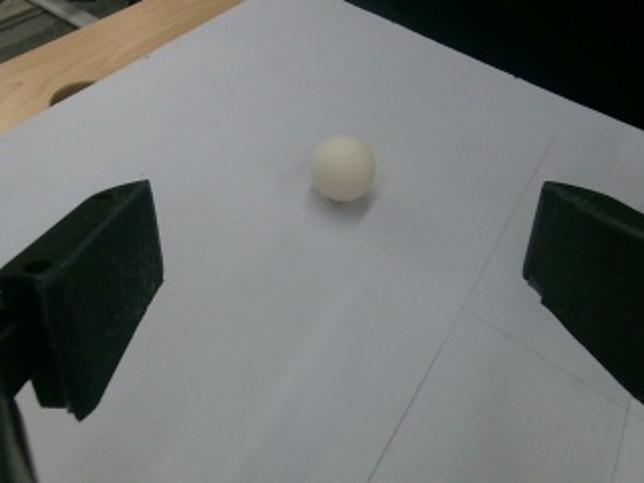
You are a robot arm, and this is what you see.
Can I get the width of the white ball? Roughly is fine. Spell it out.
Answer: Thirty-eight millimetres.
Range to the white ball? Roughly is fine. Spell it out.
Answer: Two hundred fifty-one millimetres.
